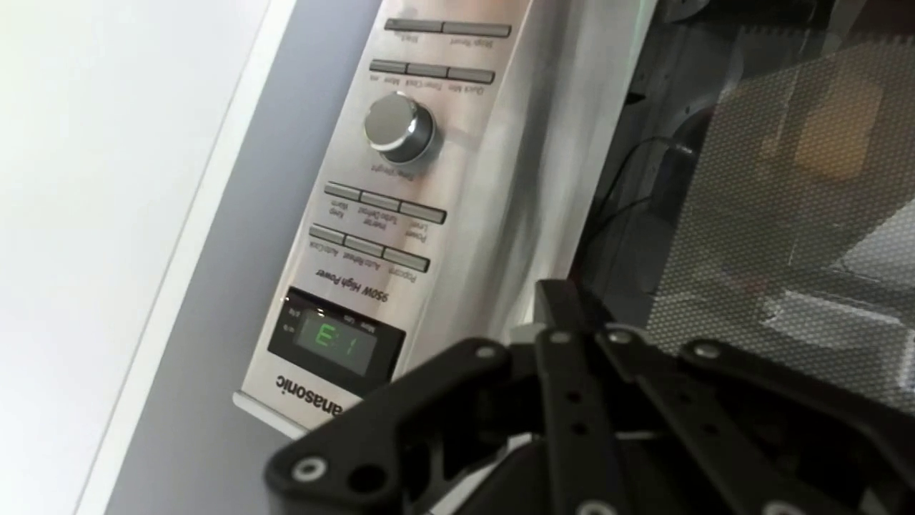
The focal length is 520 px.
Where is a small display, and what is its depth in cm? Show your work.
Pixel: (332, 338)
Edge pixels: (327, 358), (343, 322)
Apparent span = sqrt((343 - 327)^2 + (358 - 322)^2) = 39 px
Real span: about 1.8 cm
Depth = focal length * real span / apparent span = 520 * 1.8 / 39 = 24.0 cm
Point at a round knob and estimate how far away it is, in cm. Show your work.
Pixel: (398, 119)
Edge pixels: (371, 107), (426, 148)
Apparent span = sqrt((426 - 371)^2 + (148 - 107)^2) = 69 px
Real span: about 3.0 cm
Depth = focal length * real span / apparent span = 520 * 3.0 / 69 = 22.6 cm
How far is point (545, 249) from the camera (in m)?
0.220
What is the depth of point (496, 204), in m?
0.215
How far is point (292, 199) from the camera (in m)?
0.302
